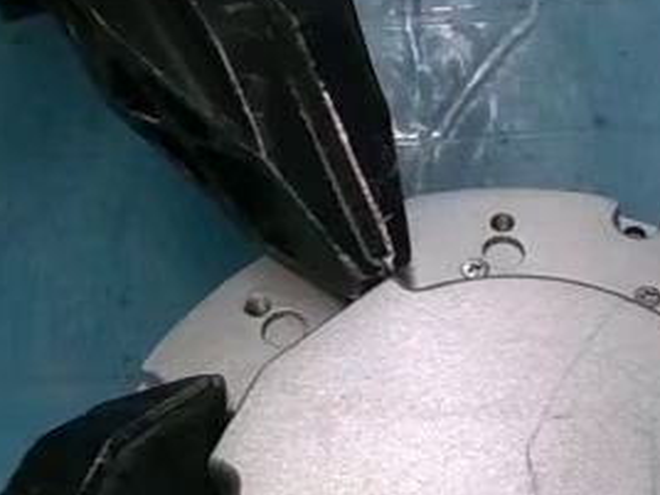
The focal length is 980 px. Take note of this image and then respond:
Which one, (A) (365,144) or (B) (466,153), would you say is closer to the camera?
(A) (365,144)

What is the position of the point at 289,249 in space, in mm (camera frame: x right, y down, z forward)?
(-4, 1, 115)

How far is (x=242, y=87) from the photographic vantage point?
0.11 metres

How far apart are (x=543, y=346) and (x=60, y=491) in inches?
1.84

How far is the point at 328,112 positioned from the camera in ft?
0.36

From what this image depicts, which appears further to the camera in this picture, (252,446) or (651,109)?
(651,109)

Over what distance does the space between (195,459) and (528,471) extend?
0.03m

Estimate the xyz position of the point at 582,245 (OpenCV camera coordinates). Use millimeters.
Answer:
(29, 0, 110)

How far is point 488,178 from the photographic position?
0.16 meters

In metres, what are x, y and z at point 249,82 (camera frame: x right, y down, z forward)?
(-0.008, -0.018, 0.109)

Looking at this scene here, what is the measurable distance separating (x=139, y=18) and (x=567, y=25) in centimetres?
9.3

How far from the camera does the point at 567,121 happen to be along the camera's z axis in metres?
0.17

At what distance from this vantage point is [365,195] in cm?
10.8

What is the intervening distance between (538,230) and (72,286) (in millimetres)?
82

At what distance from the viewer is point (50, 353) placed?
0.16 meters

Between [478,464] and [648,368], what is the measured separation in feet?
0.06

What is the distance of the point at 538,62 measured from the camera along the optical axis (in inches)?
6.89

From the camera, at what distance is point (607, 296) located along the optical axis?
0.10 m

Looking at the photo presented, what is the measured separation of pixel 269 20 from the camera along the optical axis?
0.374ft

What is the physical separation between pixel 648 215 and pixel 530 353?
0.227 feet
